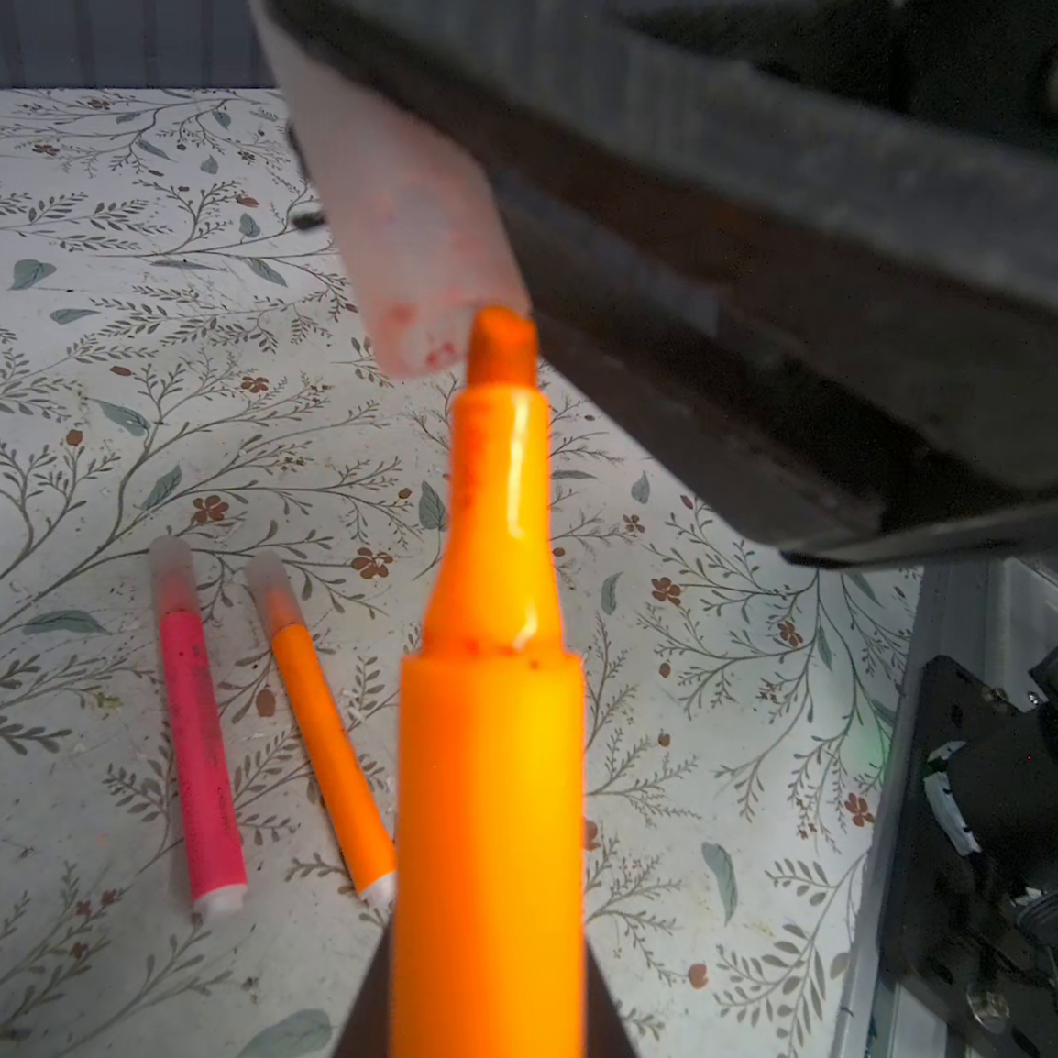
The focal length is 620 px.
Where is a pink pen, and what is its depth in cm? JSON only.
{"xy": [199, 756], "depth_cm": 20.2}
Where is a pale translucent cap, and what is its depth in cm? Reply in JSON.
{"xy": [267, 577], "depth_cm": 25.8}
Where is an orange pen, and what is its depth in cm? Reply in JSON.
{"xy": [487, 920], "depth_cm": 4.6}
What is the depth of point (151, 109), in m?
0.499
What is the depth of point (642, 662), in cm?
30.4
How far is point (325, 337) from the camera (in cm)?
38.6
